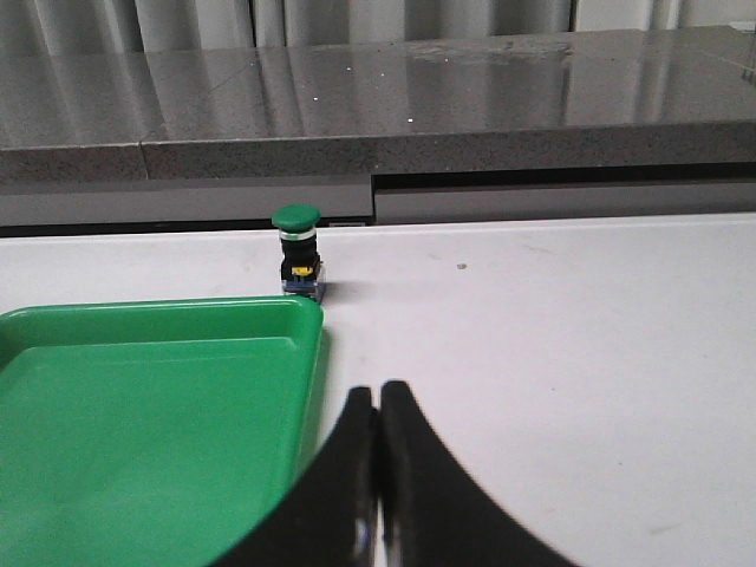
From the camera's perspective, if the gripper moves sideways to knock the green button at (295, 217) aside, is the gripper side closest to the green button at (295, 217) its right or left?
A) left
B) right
A)

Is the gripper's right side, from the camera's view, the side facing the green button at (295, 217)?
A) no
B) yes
A)

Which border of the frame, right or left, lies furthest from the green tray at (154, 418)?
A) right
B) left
A)

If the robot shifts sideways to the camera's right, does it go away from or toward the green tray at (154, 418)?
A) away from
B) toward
A)

